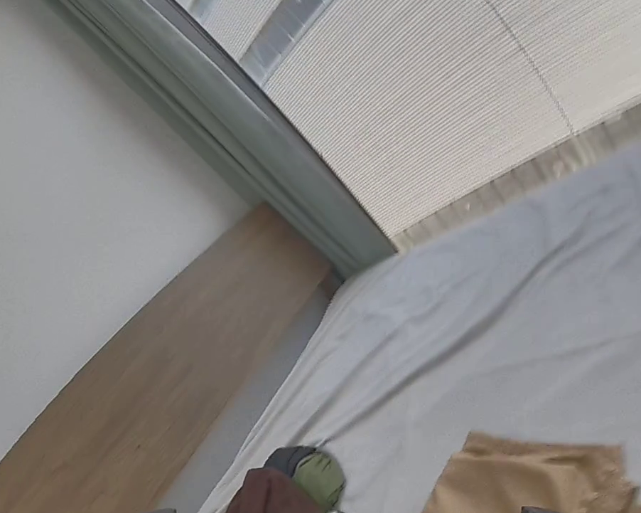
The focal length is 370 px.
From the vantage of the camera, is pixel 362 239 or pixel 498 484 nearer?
pixel 498 484

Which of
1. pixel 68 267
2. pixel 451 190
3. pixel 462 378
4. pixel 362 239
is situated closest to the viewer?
pixel 462 378

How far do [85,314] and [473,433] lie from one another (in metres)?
1.070

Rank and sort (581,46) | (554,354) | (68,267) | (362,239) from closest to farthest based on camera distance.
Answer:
(554,354)
(581,46)
(68,267)
(362,239)

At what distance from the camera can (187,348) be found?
107.9 cm

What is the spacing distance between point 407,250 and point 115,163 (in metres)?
1.144

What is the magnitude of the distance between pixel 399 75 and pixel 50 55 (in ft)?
4.568

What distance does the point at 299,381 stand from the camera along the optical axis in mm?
1049

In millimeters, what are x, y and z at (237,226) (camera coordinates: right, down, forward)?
(-310, -116, 1390)

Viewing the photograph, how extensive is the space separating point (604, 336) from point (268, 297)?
107.5cm

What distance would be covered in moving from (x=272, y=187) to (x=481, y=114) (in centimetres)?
77.9

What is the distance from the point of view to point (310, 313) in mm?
1402

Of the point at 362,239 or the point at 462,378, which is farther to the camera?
the point at 362,239

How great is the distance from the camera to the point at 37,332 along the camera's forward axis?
885mm

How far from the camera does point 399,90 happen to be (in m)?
1.142

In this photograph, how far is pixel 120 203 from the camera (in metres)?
1.215

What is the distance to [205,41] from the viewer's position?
1.354m

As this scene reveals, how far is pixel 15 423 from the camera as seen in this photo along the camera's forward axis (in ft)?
2.430

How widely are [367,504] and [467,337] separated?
355 mm

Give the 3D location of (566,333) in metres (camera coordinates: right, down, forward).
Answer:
(0.371, 0.103, 0.477)

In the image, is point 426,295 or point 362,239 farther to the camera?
point 362,239

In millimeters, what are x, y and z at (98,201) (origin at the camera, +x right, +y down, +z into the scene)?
(-751, -209, 1169)

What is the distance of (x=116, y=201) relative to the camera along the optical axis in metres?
1.209
